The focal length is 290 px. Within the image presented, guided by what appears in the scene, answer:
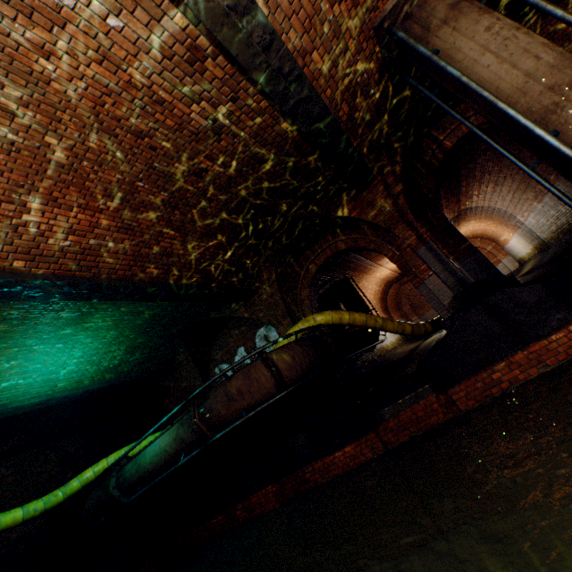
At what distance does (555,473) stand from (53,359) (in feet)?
35.8

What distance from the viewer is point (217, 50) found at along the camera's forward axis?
3547mm

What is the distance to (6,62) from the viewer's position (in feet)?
9.55

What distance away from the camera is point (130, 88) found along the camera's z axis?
358 cm

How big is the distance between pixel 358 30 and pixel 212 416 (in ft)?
25.3

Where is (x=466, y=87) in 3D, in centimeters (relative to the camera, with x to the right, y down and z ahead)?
(256, -283, 407)

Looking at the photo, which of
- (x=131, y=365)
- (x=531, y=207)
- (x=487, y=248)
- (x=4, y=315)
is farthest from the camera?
(x=487, y=248)

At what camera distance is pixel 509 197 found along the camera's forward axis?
45.7 feet

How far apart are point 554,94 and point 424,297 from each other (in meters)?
5.30

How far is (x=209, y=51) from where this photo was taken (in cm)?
353

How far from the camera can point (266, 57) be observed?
376cm

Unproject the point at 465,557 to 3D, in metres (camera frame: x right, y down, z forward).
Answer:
(3.50, 5.31, 5.59)

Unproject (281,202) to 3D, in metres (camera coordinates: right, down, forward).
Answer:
(-0.10, -2.09, 7.16)

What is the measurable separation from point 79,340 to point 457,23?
9.97 m

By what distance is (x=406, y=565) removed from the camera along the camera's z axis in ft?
19.5

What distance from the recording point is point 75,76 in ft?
10.7

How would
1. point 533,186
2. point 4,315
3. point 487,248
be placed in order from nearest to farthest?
point 4,315 → point 533,186 → point 487,248

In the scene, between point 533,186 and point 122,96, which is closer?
point 122,96

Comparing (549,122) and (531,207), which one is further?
(531,207)

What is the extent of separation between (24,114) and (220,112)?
7.77 ft

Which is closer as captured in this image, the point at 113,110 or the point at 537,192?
the point at 113,110

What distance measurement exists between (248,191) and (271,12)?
3.10m

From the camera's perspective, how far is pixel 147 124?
4070 mm
